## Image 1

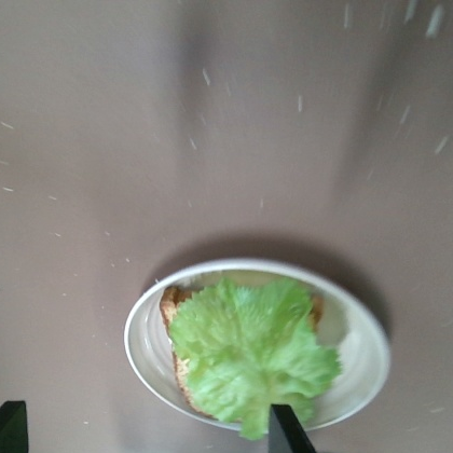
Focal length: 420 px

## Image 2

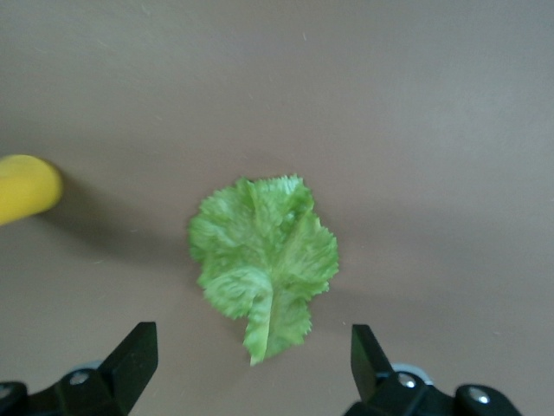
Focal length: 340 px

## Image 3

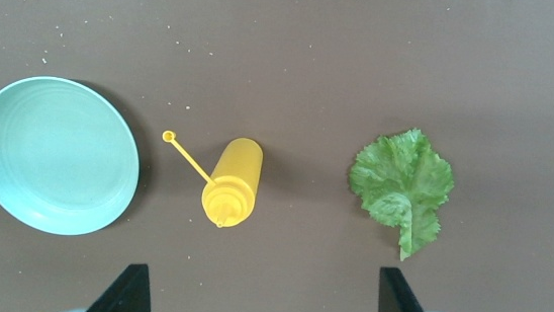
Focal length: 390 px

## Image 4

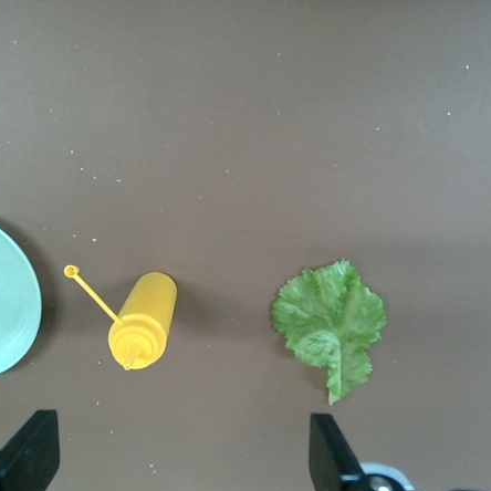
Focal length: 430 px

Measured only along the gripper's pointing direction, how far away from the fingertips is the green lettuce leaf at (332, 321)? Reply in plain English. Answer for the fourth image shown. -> 12.4 inches ahead.
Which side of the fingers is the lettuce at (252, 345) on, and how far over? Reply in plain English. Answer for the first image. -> Approximately 2.3 inches right.
